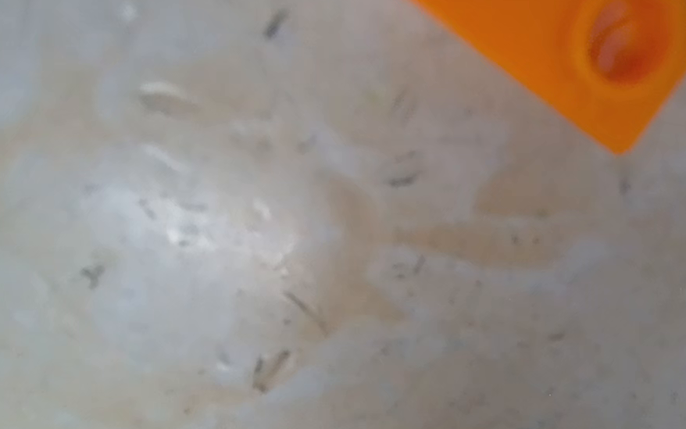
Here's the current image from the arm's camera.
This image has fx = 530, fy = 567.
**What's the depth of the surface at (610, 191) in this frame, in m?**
About 0.06 m.

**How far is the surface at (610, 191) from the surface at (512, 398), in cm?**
I'd say 3 cm.

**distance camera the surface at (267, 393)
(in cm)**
8 cm or so.

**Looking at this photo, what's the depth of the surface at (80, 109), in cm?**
7 cm or so.

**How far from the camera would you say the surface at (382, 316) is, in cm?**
Depth: 7 cm.

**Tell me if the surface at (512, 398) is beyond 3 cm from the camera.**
Yes

